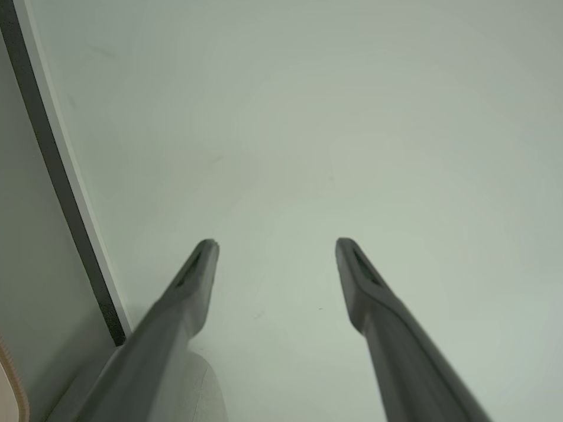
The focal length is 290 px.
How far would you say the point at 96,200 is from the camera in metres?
0.631

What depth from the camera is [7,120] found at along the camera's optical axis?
0.507 meters

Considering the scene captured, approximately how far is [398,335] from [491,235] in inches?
29.66

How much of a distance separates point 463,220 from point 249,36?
0.584 m

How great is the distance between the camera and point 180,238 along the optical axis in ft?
2.198

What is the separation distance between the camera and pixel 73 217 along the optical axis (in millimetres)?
641

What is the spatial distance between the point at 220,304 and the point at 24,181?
0.511 metres

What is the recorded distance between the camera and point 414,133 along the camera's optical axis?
58.1cm

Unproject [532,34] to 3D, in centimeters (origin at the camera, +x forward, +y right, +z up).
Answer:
(51.2, 44.3, 31.3)

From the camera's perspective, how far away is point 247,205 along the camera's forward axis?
25.15 inches

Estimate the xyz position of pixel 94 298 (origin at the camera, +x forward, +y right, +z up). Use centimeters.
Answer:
(73.9, -50.4, -23.5)

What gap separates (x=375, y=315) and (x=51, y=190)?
2.485ft

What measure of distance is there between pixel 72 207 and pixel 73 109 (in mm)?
216

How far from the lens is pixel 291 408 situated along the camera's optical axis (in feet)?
3.006

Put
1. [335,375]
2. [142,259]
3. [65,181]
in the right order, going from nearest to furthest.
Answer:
[65,181] < [142,259] < [335,375]

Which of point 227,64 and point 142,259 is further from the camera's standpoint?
point 142,259

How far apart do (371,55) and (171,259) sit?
608 millimetres

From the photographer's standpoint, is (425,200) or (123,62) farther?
(425,200)

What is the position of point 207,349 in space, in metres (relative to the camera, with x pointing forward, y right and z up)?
(0.813, -0.215, -0.406)

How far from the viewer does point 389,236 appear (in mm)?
670

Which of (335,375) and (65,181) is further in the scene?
(335,375)

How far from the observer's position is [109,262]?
2.287 ft

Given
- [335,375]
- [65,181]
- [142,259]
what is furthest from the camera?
[335,375]
